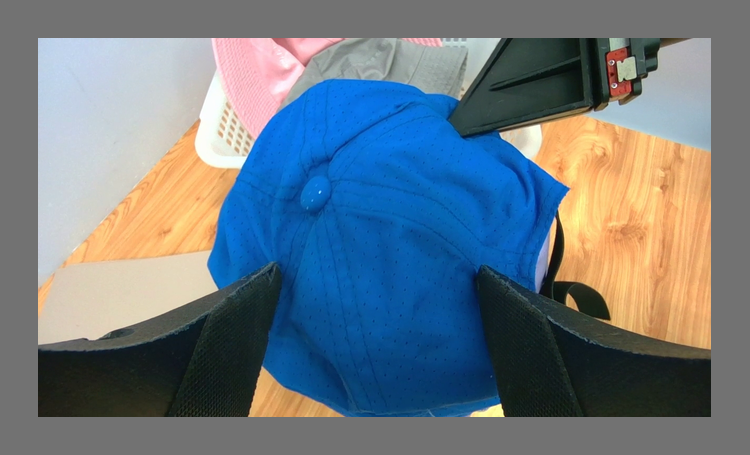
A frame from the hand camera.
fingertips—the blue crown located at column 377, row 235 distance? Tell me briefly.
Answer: 25 mm from the fingertips.
